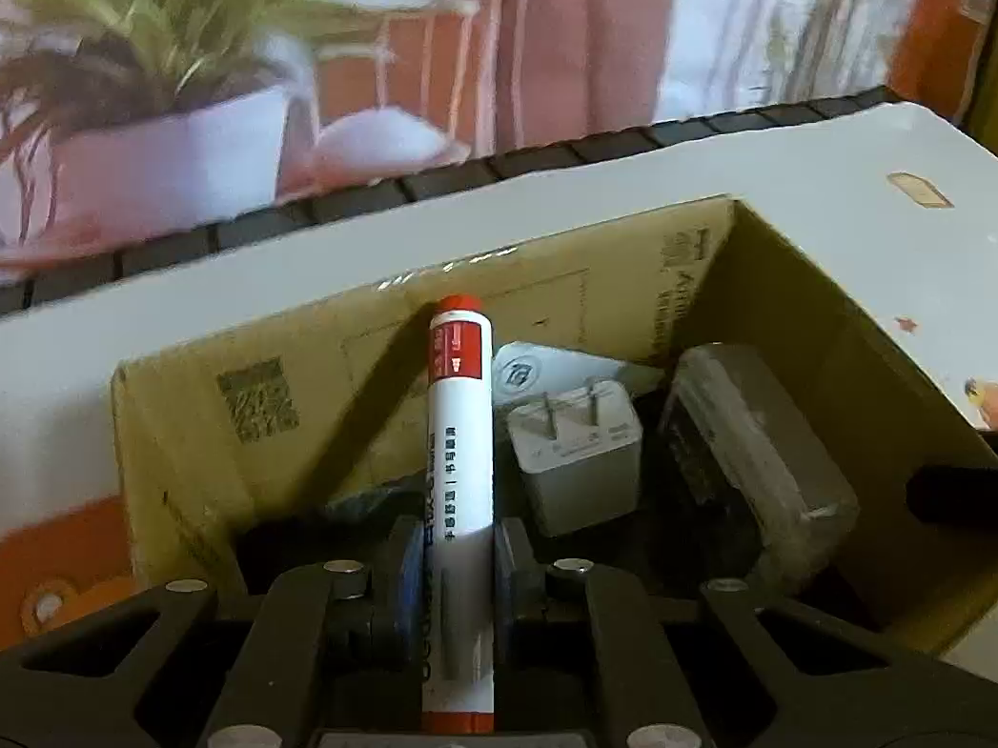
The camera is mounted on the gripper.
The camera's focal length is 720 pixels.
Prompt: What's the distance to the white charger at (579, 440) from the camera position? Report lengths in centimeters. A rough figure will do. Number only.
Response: 21

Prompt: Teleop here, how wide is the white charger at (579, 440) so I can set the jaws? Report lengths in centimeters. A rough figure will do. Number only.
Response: 4

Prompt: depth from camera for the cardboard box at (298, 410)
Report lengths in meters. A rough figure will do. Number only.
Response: 0.21

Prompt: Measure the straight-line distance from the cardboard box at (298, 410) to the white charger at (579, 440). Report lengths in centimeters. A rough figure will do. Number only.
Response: 8

